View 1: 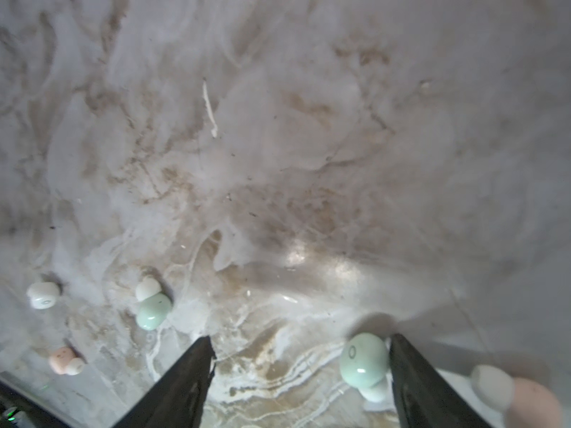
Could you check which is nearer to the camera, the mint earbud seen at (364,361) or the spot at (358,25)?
Going with the spot at (358,25).
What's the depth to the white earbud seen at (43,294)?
That's 18.8cm.
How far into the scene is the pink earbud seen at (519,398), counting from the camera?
Somewhere near 7.0cm.
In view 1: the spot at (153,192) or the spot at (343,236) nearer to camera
The spot at (343,236) is closer.
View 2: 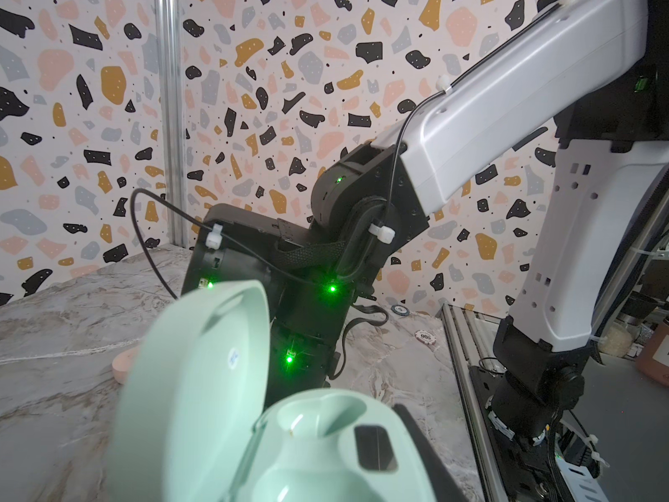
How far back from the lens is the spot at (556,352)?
Around 30.7cm.
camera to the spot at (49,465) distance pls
That's 24.2cm.
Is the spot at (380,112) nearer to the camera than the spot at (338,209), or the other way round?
I'd say the spot at (338,209).
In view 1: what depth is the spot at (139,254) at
14.2cm or so.
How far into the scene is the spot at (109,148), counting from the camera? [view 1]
I'd say 12.4cm.
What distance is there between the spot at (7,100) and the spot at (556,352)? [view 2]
79.3cm
